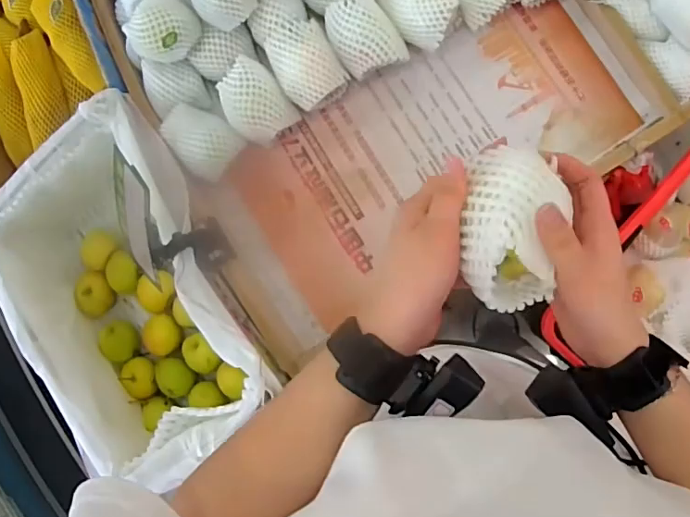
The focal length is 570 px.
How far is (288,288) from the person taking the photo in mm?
699

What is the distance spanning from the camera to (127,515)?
10.76 inches

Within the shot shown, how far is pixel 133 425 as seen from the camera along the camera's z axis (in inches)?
30.09

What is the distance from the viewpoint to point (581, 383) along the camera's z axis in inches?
13.71

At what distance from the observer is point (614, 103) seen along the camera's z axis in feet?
2.117

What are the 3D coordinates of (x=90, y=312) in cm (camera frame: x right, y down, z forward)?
(-40.5, 8.1, 82.7)

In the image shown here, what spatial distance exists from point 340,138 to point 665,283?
46.6cm

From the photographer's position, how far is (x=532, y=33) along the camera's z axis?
66.0cm

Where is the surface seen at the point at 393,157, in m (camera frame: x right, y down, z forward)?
(0.057, -0.124, 0.689)

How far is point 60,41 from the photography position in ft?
2.364

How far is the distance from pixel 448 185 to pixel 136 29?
488 mm

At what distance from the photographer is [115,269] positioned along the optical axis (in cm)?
82.2

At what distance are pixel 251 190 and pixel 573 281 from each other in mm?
484

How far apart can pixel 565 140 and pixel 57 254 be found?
715 mm

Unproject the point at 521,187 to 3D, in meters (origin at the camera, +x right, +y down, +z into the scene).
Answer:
(0.105, -0.043, 0.327)

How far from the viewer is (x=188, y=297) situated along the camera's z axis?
623mm
